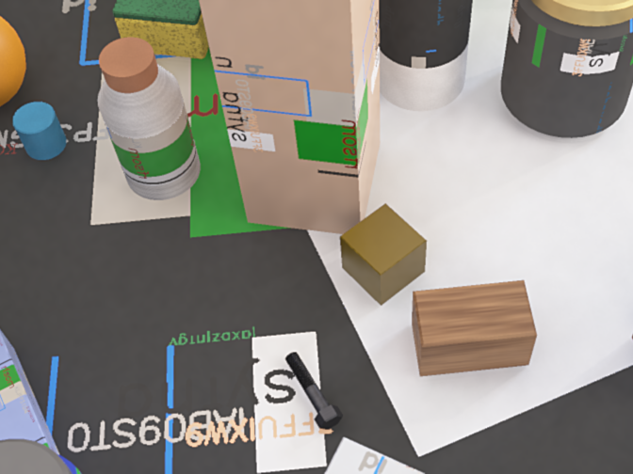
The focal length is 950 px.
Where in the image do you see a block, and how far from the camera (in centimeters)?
(473, 327), 48.7 centimeters

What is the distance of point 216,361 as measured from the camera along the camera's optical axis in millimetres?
528

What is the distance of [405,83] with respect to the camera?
1.970 feet

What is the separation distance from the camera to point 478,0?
26.50 inches

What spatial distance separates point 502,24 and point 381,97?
0.108 m

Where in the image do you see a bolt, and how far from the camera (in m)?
(314, 393), 0.503 m

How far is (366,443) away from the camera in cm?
49.6

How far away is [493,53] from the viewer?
644 millimetres

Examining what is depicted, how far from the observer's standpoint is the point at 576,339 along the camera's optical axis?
52.1cm

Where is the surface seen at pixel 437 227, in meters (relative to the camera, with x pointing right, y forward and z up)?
(0.073, 0.568, 0.006)

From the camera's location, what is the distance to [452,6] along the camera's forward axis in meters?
0.548

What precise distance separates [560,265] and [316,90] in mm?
186

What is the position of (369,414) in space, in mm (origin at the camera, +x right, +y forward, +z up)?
(28, 505, -95)

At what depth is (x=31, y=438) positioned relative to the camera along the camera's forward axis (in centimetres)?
48.0

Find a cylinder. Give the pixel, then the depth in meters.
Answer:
(40, 131), 0.594 meters

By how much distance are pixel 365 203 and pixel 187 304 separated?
12.1 cm

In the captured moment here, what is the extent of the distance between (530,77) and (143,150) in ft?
0.765
